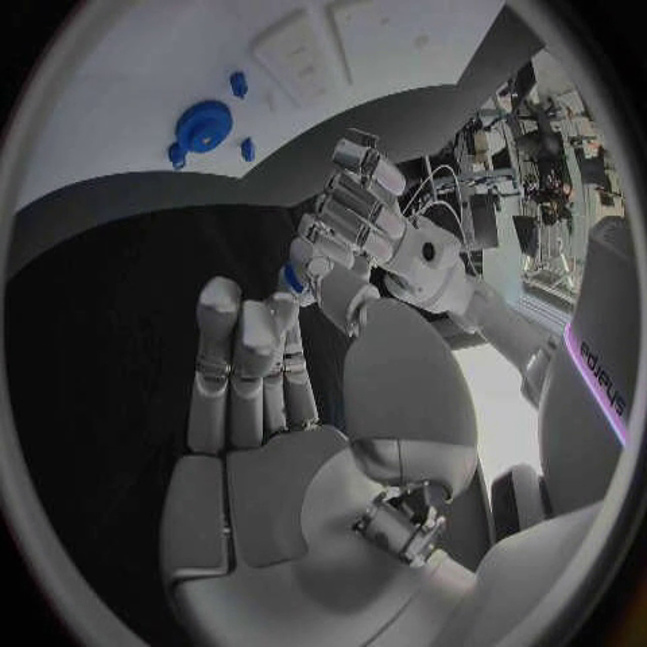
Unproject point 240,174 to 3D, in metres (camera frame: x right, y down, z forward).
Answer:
(-0.141, -0.217, 0.274)

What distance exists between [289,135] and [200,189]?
0.173m

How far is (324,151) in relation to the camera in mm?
320

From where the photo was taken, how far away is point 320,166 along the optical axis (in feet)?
1.299

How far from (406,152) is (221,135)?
1.728 ft

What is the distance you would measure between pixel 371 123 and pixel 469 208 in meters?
1.083

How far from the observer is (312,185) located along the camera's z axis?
1.743ft

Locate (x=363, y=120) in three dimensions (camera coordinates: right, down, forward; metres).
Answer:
(0.078, -0.278, 0.233)

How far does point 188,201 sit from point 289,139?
20.8 cm

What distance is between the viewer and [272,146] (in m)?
0.232

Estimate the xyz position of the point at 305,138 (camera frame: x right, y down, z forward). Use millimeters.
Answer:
(-21, -249, 246)

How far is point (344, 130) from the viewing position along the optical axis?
25.4 cm

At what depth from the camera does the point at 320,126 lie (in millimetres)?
224

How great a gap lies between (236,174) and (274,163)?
0.254 ft

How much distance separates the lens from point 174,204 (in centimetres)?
23.9

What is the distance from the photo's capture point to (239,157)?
0.219 meters

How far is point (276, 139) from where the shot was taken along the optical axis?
0.218 m
